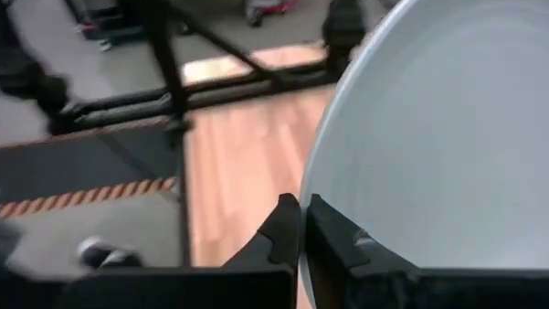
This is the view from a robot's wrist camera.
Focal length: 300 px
what is distance of pixel [32, 29] to the camera
No need to be exact. -> 257 cm.
Let me know the depth of pixel [66, 299]. No need to be exact. -> 4 cm.
In three-dimensional space, how far apart are pixel [38, 171] and pixel [311, 123]? No need to be exact. -> 154 cm.
Tell me which of pixel [364, 102] and pixel [38, 171] sits nearer to the lens. -> Pixel [364, 102].
Please report the distance between the lens and pixel [241, 293]. No need to be exact. -> 4 cm.
